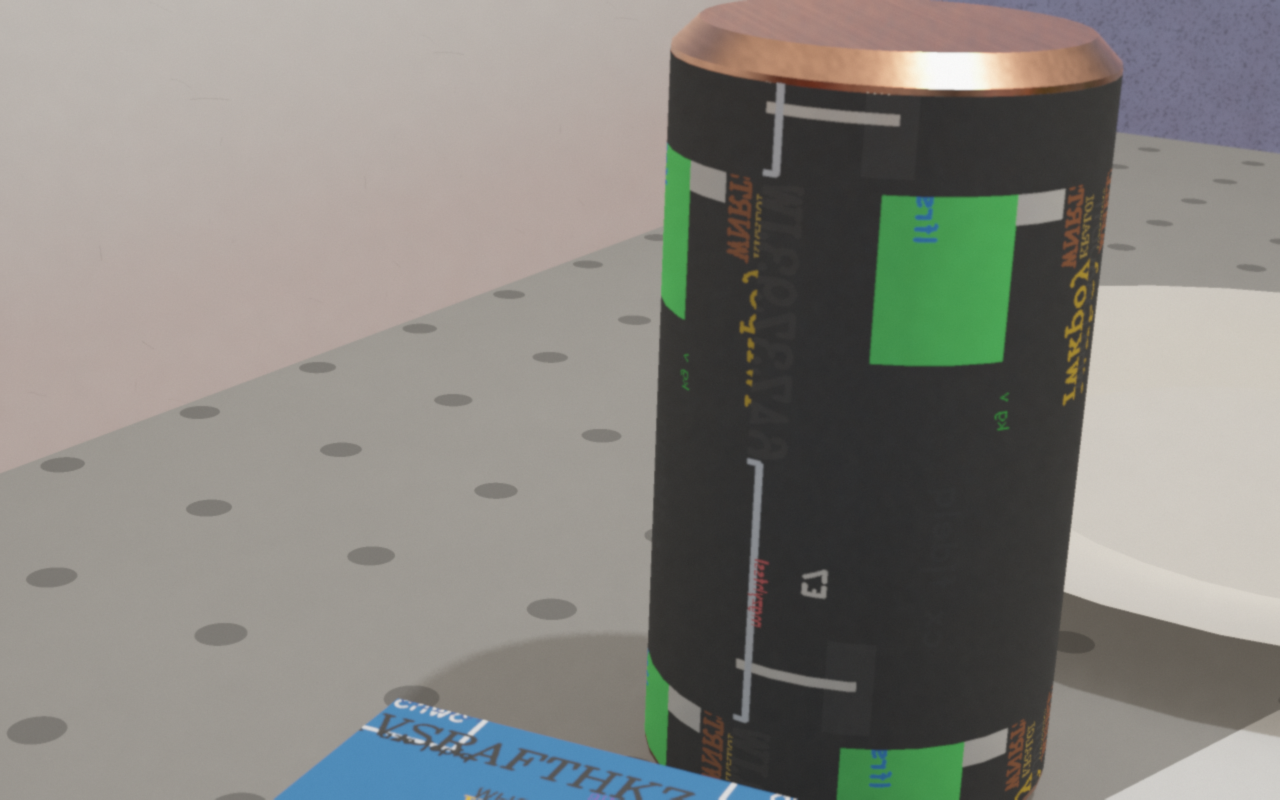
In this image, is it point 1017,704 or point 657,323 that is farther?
point 657,323

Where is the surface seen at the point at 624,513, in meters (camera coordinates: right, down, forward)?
(-0.003, 0.025, 0.420)

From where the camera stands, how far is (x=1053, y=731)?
33.3cm

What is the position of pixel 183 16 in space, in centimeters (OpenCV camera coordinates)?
(-13.6, -11.4, 57.3)

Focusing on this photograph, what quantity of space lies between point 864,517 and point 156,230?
1.189 feet

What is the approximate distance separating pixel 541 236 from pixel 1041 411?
0.504 metres

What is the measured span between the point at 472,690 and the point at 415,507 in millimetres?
86

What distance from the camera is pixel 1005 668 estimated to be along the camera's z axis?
28.7 centimetres

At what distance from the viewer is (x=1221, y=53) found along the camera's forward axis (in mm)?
2789

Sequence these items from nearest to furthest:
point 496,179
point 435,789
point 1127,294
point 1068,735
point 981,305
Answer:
point 435,789, point 981,305, point 1068,735, point 1127,294, point 496,179

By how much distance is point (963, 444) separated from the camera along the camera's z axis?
0.270 metres

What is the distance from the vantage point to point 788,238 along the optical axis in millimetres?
263

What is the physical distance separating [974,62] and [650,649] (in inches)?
4.33

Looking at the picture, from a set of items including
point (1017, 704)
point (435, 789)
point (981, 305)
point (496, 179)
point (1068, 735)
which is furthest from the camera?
point (496, 179)

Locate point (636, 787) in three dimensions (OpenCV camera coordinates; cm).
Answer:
(0.0, 4.7, 23.5)

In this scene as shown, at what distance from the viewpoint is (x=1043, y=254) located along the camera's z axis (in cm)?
26.6

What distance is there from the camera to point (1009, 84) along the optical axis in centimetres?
25.5

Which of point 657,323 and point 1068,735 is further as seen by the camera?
point 657,323

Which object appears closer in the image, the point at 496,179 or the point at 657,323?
the point at 657,323

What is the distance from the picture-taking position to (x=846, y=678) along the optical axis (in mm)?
280

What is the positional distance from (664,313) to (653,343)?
9.79 inches

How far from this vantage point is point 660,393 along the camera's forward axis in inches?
11.64
